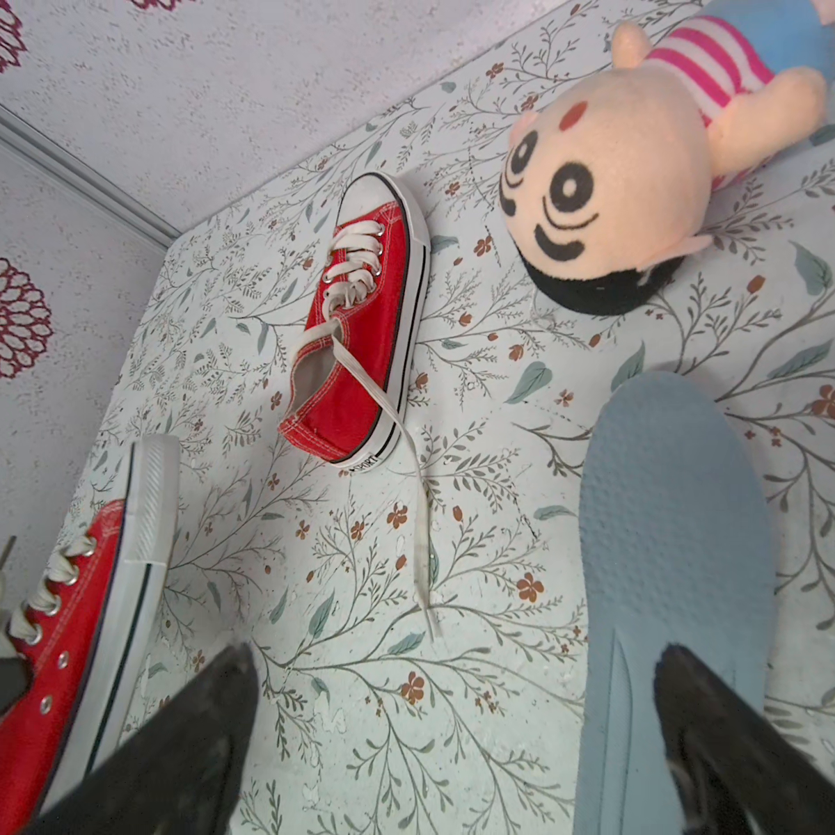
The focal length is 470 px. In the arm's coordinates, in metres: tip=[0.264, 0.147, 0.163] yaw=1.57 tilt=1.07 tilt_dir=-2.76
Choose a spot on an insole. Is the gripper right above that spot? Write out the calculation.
Insole: at (669, 520)
Spot straight below the gripper: (650, 676)
Error right in the image ≈ 0.023 m
Error up in the image ≈ 0.061 m
Image right, in the arm's axes = (cos(yaw), sin(yaw)) = (cos(1.57), sin(1.57)) = (0.001, 1.000)
Image up, in the arm's axes = (-sin(yaw), cos(yaw)) = (-1.000, 0.001)
Move = error right × image right + error up × image up = 0.023 × (0.001, 1.000) + 0.061 × (-1.000, 0.001) = (-0.061, 0.023) m
New position = tip + move = (0.264, 0.147) + (-0.061, 0.023) = (0.203, 0.170) m
Length of the move = √((-0.061)² + 0.023²) = 0.065 m
Lined up (within 0.02 m)? 0.065 ≥ 0.02, so no
